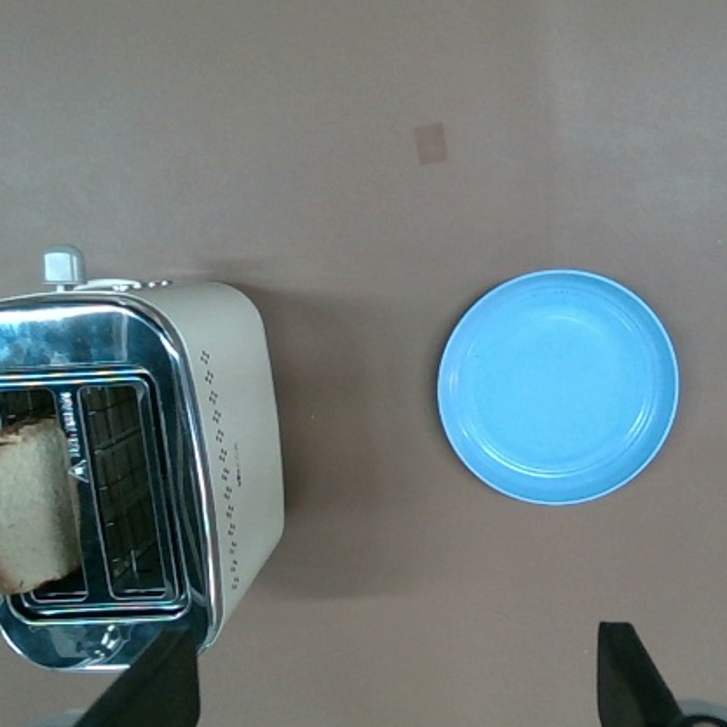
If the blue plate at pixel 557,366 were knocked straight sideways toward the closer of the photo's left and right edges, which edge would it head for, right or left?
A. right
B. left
A
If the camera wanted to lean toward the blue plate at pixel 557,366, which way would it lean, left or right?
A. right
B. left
A
